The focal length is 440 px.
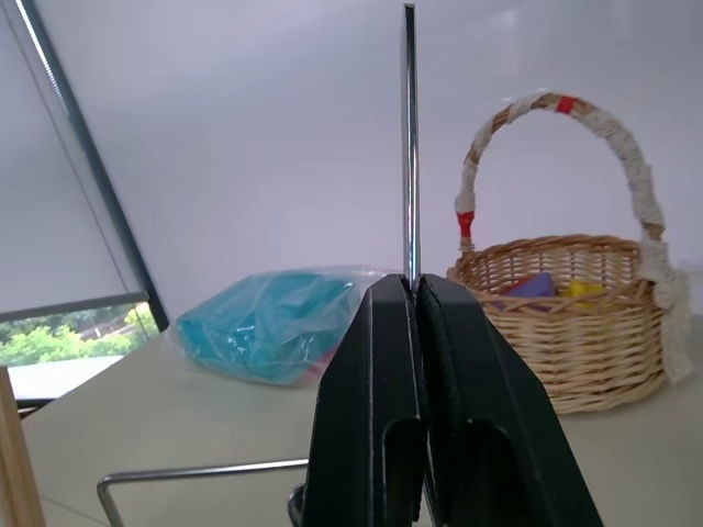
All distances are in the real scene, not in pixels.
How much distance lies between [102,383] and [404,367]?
71.8 centimetres

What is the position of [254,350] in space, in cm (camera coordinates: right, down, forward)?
(-10.9, 10.0, 50.4)

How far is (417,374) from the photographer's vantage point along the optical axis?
0.06 meters

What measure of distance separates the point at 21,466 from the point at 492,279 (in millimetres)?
431

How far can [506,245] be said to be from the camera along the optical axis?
1.612ft

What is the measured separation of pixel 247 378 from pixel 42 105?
92.5 centimetres

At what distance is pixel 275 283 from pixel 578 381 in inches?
15.67

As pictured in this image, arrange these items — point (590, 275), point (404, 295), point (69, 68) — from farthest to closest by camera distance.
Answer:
1. point (69, 68)
2. point (590, 275)
3. point (404, 295)

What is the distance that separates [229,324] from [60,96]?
0.82m

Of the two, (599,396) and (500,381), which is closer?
(500,381)

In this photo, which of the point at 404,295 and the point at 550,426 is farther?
the point at 404,295

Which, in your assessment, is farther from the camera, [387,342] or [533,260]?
[533,260]

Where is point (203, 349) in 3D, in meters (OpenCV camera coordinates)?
(-0.188, 0.111, 0.564)

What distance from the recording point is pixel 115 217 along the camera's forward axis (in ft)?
3.50

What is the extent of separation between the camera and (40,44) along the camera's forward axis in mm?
946

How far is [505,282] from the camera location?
48.0 cm

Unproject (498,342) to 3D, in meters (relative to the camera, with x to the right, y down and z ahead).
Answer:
(0.024, 0.012, 0.069)

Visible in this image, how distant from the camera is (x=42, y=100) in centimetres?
100.6

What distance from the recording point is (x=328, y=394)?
0.06 m

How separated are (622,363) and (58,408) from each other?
692 millimetres

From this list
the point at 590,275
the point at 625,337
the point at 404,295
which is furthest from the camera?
the point at 590,275

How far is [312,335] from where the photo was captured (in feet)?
1.68

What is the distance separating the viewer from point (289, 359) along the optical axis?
49.5 centimetres
